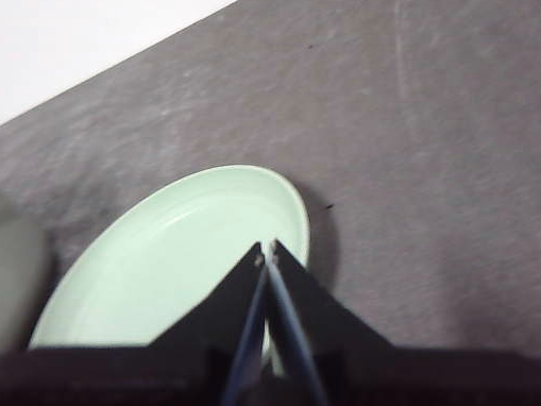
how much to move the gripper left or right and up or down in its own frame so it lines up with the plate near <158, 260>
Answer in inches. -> 3.1 in to the left, 4.8 in down
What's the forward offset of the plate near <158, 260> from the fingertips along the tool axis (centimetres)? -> around 18.5 cm
